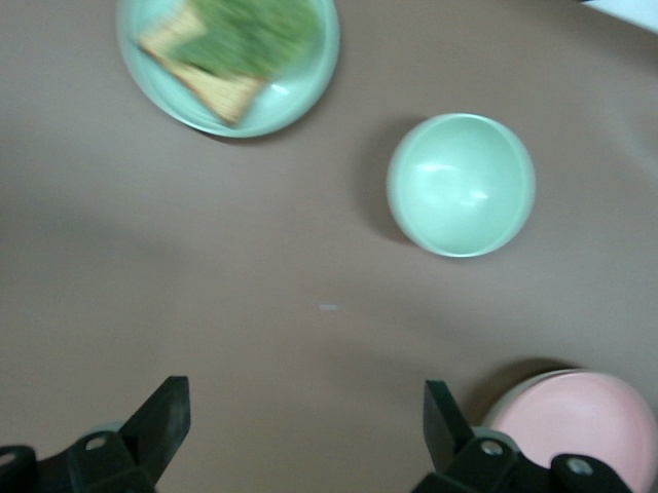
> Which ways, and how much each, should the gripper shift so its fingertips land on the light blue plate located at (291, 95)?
Left by 3.1 cm / up by 19.7 cm / forward by 25.2 cm
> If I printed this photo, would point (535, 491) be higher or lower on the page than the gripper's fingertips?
Lower
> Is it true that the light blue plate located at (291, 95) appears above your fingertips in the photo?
Yes
